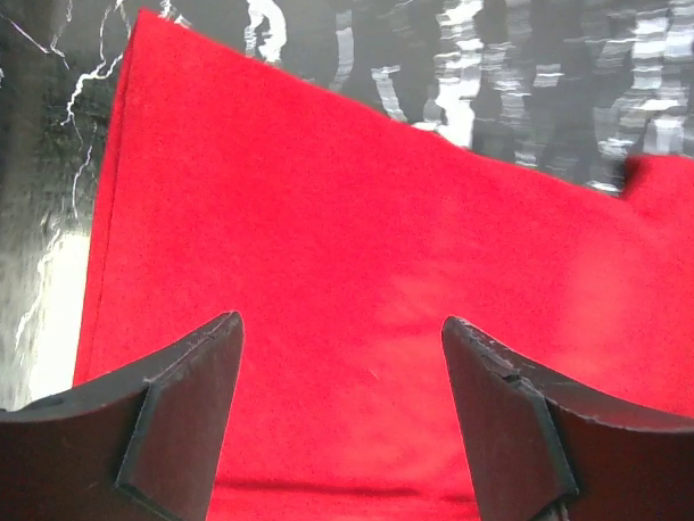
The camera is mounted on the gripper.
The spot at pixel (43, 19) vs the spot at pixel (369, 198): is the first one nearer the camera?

yes

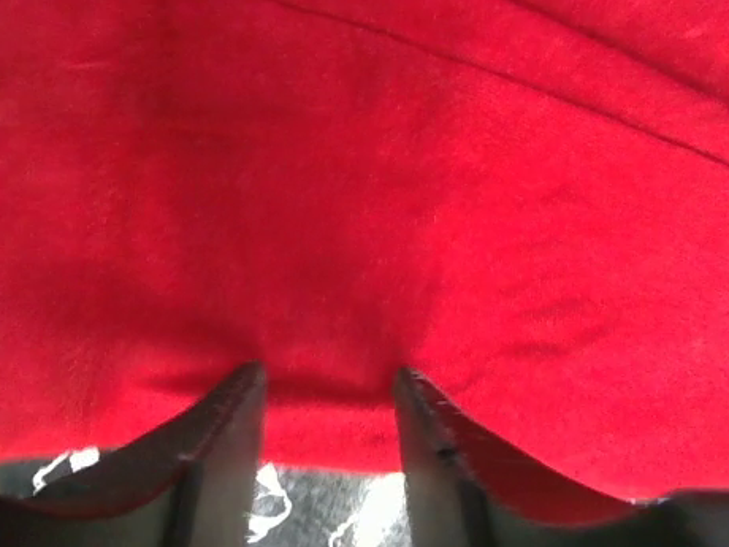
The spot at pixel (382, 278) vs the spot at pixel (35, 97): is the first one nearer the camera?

no

